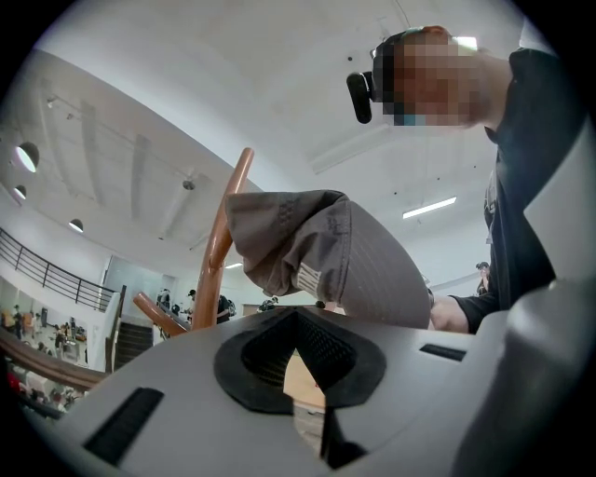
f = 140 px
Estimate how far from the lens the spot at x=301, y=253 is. Roughly 11.2cm
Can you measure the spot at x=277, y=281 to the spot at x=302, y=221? Roughly 6.5cm
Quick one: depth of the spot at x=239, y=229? Roughly 12.2cm
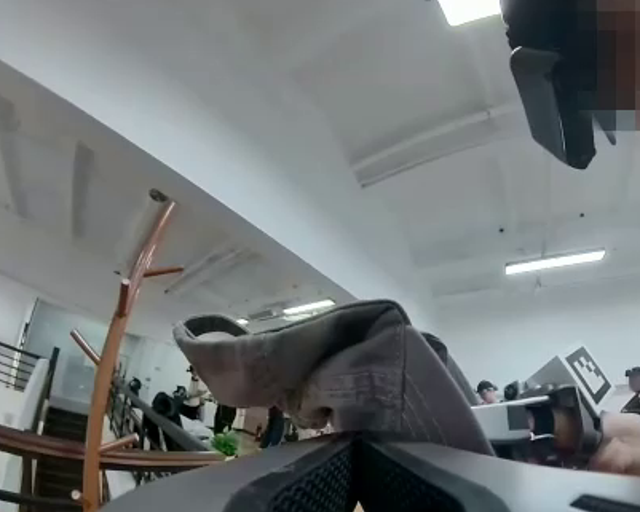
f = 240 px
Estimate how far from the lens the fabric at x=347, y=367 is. Roughly 8.7cm
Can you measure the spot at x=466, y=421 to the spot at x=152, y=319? Roughly 518.8cm
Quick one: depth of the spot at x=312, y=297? Roughly 382.8cm
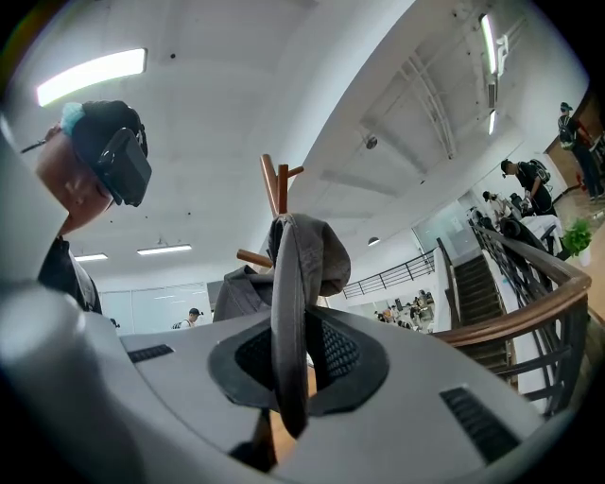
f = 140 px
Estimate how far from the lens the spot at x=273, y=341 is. Roughly 6.7cm
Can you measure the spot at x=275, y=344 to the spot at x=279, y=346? Roughly 0.2cm
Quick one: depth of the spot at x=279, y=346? Roughly 6.7cm
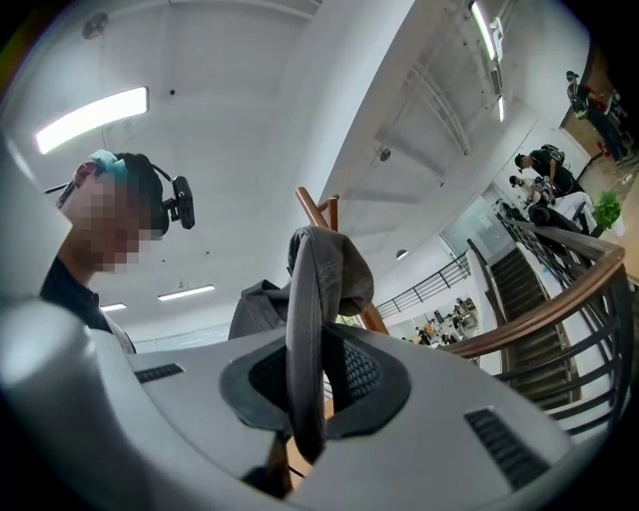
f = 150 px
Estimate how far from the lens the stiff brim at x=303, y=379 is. Roughly 6.6cm
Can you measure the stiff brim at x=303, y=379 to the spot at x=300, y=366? Roughly 0.8cm
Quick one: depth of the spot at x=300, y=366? Roughly 6.8cm
